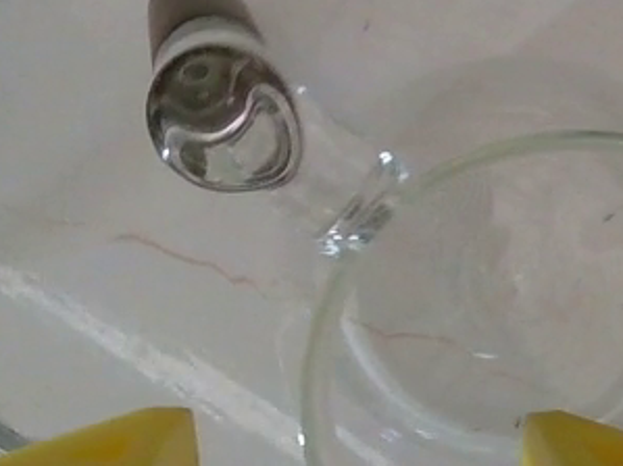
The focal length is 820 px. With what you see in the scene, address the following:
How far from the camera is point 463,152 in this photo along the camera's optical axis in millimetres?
216

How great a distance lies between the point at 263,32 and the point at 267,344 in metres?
0.085

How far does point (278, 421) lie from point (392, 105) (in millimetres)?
92

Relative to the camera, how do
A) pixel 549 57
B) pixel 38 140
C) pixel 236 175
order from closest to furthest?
pixel 236 175, pixel 549 57, pixel 38 140

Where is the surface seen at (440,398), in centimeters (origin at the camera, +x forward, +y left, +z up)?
(22.3, -3.5, -4.4)

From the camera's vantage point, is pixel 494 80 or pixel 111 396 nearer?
pixel 494 80

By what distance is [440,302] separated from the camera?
22.1cm

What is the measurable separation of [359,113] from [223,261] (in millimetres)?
55

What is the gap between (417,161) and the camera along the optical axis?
8.57 inches

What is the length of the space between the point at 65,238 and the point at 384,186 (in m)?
0.090

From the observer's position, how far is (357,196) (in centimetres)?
22.1

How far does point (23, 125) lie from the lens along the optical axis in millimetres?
231

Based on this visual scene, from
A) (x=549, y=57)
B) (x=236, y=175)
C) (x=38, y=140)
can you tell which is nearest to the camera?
(x=236, y=175)

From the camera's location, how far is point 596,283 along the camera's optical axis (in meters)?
0.215

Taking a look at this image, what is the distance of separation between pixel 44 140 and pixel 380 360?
0.111 meters

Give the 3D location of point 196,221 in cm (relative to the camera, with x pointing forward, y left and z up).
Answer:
(22.7, 3.1, 0.3)

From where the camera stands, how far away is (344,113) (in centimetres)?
21.9

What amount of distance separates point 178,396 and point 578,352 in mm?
109

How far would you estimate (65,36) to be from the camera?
0.227m

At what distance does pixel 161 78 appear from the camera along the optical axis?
0.131m

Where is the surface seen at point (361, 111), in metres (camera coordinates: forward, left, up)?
(0.218, -0.014, 0.033)
